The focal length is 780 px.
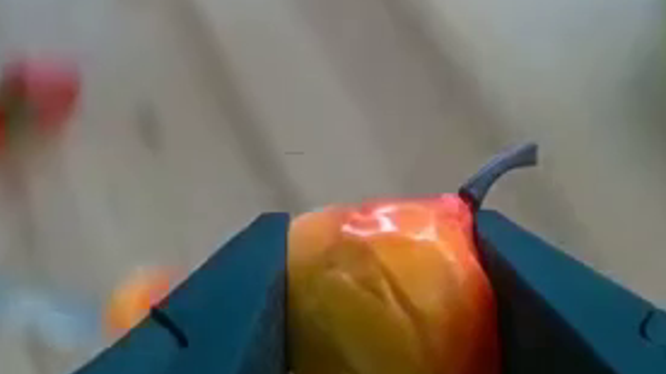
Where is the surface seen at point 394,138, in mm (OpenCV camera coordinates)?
(30, -24, 383)

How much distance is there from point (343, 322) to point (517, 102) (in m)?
0.15

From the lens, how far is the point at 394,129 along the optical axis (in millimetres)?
385

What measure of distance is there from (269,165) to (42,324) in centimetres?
12.1

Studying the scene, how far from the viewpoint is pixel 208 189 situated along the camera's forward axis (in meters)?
0.36

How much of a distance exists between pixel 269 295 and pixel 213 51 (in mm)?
326

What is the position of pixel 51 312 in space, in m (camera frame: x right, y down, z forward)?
(-0.119, 0.053, 0.334)

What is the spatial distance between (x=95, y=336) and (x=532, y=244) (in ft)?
0.90

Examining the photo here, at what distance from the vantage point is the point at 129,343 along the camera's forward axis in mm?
69

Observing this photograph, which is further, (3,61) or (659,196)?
(3,61)

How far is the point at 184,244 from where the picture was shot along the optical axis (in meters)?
0.35

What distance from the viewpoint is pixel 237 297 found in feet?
0.26

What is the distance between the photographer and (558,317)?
0.253ft

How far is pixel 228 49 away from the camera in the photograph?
39.3cm

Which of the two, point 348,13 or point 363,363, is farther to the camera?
point 348,13

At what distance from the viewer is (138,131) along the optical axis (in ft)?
1.22

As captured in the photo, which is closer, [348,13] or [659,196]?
[659,196]
